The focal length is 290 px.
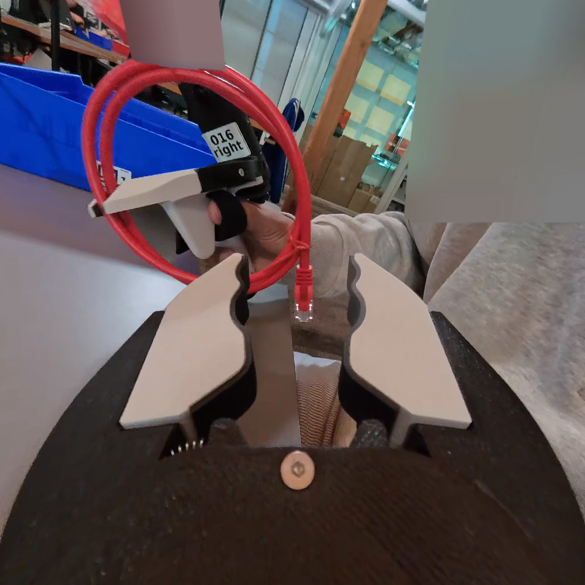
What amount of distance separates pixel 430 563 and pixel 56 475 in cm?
6.5

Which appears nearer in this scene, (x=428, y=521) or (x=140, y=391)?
(x=428, y=521)

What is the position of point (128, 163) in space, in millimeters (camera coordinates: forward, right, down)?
(352, -201, -162)

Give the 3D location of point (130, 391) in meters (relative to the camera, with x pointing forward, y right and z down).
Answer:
(0.070, -0.038, 0.022)

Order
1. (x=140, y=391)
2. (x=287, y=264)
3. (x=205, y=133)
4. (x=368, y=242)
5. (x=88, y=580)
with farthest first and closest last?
(x=368, y=242)
(x=205, y=133)
(x=287, y=264)
(x=140, y=391)
(x=88, y=580)

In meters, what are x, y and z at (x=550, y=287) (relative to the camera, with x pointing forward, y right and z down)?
(0.179, 0.168, -0.004)

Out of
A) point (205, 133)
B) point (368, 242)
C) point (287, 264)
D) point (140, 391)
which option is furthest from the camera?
point (368, 242)

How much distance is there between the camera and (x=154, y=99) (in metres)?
1.587

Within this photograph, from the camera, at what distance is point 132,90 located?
135 mm

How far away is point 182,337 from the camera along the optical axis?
3.30 inches

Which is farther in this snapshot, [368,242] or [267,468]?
[368,242]

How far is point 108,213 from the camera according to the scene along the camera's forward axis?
15.5 cm

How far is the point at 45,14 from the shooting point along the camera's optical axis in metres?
2.528

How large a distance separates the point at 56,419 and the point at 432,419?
0.621 ft

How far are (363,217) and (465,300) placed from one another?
17.8cm

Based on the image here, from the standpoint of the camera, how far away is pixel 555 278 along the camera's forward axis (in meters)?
0.178

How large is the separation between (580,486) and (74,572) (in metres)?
0.206

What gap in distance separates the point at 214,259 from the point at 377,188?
4852 millimetres

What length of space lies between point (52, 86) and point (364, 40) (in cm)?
268.2

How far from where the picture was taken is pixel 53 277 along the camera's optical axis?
0.240 m

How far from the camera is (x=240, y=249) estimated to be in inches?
10.08

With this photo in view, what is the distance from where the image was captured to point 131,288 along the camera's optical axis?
0.262 m

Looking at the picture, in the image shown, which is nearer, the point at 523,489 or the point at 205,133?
the point at 523,489
